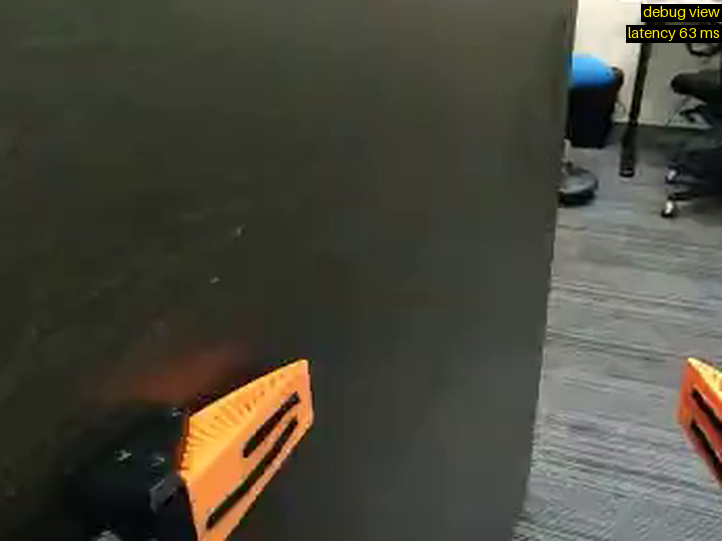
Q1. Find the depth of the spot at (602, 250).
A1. 6 feet.

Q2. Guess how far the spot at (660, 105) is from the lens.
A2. 8 feet.

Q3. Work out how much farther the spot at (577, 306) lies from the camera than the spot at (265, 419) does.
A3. 4 feet.

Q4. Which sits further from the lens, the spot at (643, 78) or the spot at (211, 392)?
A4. The spot at (643, 78).

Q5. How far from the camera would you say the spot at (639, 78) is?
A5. 8 feet.

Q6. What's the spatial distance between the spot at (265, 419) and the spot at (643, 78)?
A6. 9 feet.

